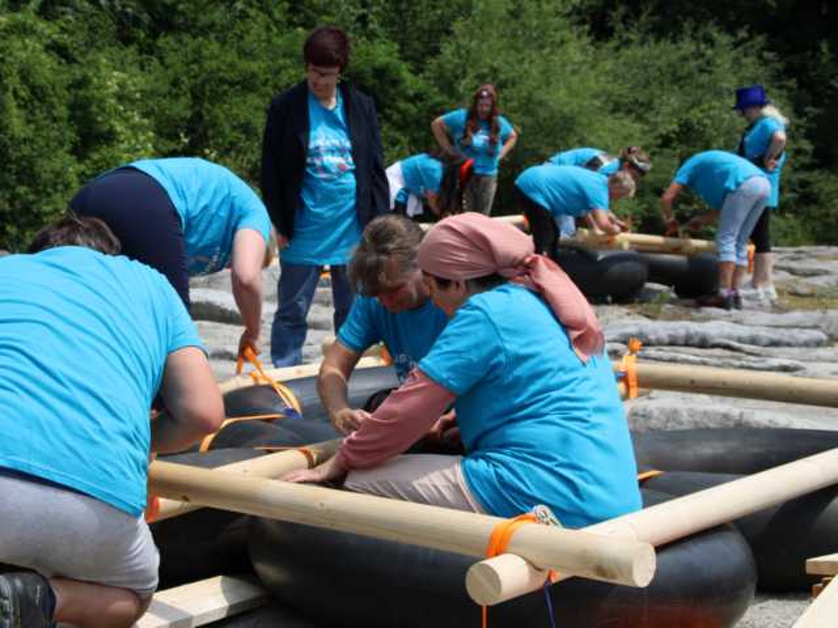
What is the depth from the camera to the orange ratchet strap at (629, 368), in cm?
500.0
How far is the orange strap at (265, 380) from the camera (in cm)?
506.6
